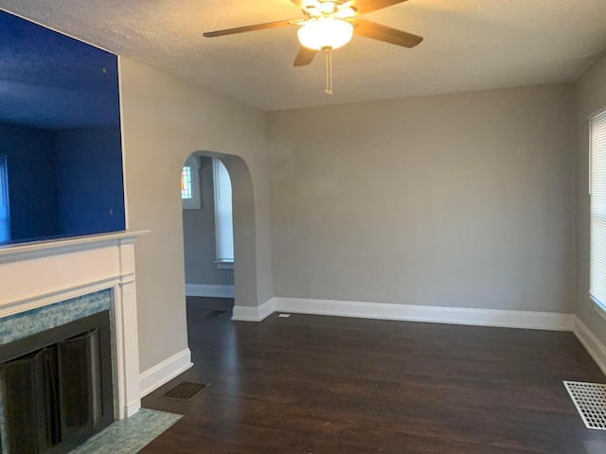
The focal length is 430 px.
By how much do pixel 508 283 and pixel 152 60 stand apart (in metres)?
4.05

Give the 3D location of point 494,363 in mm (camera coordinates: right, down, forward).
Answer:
(1651, 1178, 3713)

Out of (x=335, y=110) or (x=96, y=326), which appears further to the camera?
(x=335, y=110)

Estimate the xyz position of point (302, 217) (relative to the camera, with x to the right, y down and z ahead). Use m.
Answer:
(-0.01, -0.12, 5.36)

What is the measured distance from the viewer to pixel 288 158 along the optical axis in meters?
5.36

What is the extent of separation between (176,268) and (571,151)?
158 inches

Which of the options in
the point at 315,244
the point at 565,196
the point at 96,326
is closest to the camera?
the point at 96,326

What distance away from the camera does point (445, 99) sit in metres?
4.69

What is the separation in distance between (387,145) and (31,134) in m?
3.56

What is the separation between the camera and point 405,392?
3.22 meters

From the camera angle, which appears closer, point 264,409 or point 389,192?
point 264,409

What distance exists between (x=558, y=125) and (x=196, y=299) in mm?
5020

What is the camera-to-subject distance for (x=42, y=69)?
2.57 meters

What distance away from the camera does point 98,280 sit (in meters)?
2.76

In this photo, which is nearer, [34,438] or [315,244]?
[34,438]

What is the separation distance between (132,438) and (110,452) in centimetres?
16

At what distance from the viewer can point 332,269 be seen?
17.3ft

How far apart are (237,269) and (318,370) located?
1.95 m

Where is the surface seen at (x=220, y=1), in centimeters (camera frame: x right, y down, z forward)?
(-44, -119, 227)

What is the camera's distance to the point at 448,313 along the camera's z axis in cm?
486

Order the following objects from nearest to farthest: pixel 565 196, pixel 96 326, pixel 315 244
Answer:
pixel 96 326 < pixel 565 196 < pixel 315 244

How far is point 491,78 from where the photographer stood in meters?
4.08

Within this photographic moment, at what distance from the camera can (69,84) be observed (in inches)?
109
